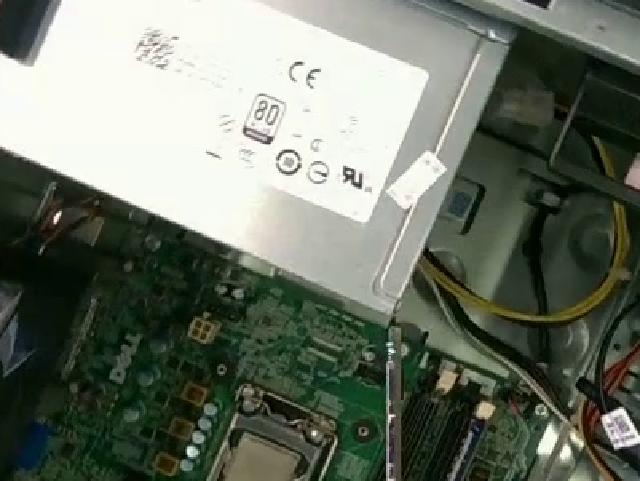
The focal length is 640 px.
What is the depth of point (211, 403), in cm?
30.0
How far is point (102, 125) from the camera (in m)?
0.167
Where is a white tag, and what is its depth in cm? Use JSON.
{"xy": [620, 425], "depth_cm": 22.2}
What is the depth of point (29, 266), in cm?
22.8
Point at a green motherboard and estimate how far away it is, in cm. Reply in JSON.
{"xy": [205, 449], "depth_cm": 30.7}
